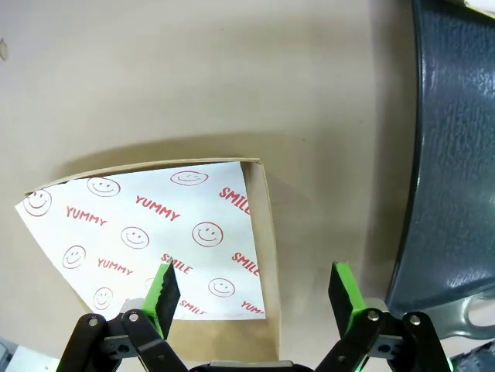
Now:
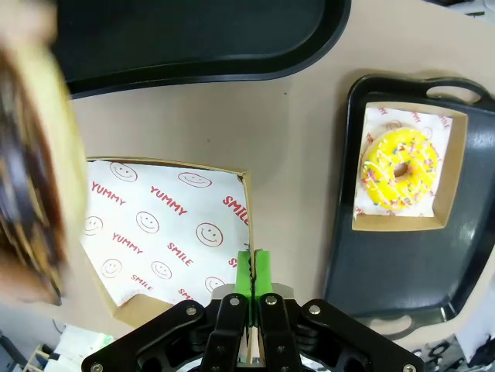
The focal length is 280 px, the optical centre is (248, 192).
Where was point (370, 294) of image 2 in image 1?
[479, 244]
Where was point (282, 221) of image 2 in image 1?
[264, 39]
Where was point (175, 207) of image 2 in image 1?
moved
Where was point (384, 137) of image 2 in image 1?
out of view
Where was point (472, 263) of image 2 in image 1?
out of view
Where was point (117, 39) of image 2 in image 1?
out of view
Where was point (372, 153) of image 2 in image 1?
out of view
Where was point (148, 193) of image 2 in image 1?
moved
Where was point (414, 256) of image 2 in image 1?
out of view
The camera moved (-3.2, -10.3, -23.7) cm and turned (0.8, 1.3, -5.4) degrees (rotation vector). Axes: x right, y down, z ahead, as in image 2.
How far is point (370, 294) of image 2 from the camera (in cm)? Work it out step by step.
In image 1: (479, 244)
Lens distortion: too large to triangulate
Depth ≈ 39.1 cm
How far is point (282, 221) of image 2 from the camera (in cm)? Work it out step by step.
In image 1: (264, 39)
Lens distortion: too large to triangulate
Depth ≈ 35.3 cm
